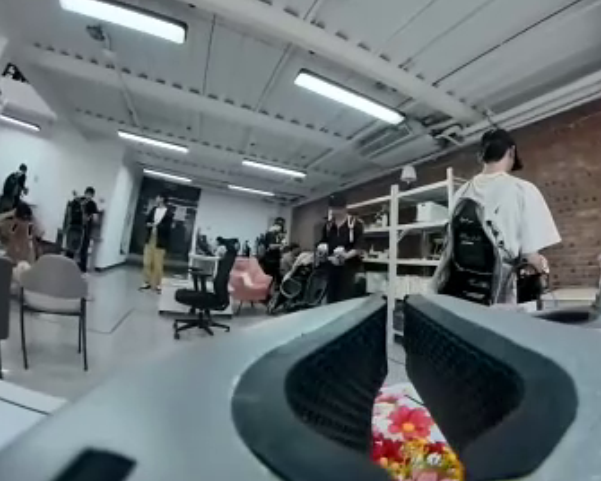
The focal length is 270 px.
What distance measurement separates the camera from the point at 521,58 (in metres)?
1.552

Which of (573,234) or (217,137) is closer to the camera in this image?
(573,234)

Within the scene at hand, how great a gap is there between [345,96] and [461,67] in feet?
4.124

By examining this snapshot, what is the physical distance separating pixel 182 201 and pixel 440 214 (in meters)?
4.980

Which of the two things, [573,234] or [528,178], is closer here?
[573,234]

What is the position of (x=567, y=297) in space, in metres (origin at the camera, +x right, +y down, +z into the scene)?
(2.086, 0.642, 1.583)

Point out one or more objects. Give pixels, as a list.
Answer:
- dark backpack [472, 241]

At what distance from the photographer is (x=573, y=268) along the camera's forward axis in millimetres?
1760

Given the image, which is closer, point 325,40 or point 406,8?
point 406,8

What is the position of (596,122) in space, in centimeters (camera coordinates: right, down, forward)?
(270.4, -93.5, 135.9)

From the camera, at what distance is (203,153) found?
209.12 inches

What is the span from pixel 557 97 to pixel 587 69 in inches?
23.93

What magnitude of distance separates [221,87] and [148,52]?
996 mm

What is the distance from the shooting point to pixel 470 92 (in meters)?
2.319

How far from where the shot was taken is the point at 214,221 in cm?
585.8

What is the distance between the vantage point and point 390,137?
3.410 m

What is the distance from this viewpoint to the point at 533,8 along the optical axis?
1.008 m

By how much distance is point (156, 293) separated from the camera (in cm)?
492.2
